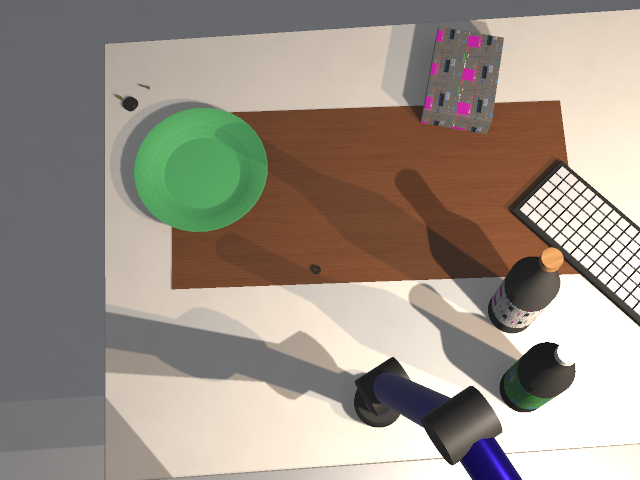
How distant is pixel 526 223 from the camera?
160.5 cm

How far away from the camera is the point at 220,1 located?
2.55 meters

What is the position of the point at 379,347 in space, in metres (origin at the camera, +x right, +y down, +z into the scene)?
(0.097, 0.176, 1.554)

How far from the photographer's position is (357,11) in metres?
2.54

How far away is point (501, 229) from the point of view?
5.298ft

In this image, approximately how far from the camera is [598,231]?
1595mm

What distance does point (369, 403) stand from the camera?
135.5cm

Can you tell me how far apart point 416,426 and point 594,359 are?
31.3 centimetres

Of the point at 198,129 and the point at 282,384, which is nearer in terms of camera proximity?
the point at 282,384

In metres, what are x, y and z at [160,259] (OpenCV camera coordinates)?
(-0.269, 0.033, 1.602)

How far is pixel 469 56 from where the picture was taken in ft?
5.43

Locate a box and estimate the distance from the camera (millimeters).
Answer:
(462, 80), 1641 millimeters

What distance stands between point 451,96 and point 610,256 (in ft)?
1.25

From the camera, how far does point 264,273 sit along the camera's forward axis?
5.224 ft

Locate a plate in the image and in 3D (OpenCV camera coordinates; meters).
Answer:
(200, 169), at (-0.207, -0.122, 1.646)

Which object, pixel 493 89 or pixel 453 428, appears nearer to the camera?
pixel 453 428

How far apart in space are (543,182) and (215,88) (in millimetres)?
601

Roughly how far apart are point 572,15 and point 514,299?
0.63 m
